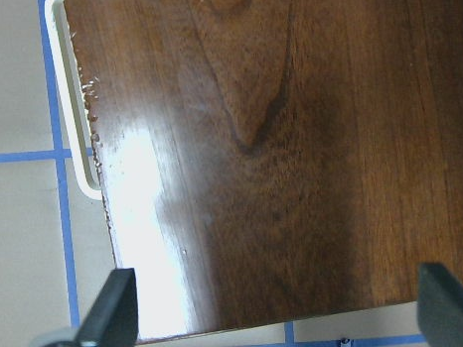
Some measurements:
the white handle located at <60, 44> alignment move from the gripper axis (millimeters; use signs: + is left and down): [156, -87]
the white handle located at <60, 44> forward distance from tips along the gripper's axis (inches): 8.5
